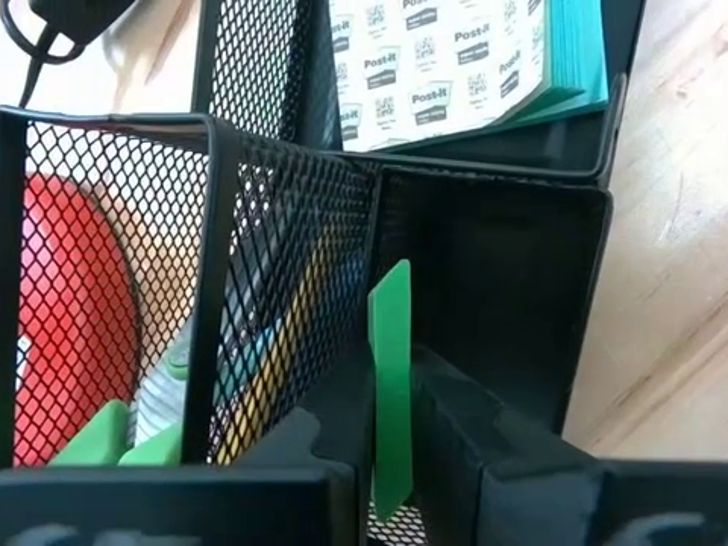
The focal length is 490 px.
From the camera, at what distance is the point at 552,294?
0.14 metres

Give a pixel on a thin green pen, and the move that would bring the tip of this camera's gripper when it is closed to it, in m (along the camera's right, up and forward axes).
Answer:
[390, 378], offset (0.000, 0.001, -0.021)

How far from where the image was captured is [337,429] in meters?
0.07

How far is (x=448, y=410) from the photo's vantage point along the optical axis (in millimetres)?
75

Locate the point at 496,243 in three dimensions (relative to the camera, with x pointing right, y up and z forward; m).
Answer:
(0.040, 0.009, 0.150)

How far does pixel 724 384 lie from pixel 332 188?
0.368ft

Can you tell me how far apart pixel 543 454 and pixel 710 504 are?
26mm

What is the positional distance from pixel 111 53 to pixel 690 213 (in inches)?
9.10

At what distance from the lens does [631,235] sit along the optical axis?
0.14 m

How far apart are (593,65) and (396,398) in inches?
3.98

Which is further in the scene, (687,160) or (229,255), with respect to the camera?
(687,160)

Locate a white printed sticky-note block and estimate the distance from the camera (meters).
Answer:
(448,69), 0.144 meters

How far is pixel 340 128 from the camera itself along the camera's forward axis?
0.541ft

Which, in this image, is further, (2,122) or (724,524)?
(2,122)

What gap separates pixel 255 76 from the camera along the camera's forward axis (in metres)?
0.15

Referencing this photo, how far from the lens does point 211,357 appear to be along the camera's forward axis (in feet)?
0.25

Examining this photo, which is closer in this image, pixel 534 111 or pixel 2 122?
pixel 2 122

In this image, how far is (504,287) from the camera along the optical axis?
0.15 m

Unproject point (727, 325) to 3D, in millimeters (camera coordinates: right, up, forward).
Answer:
(93, -13, 129)
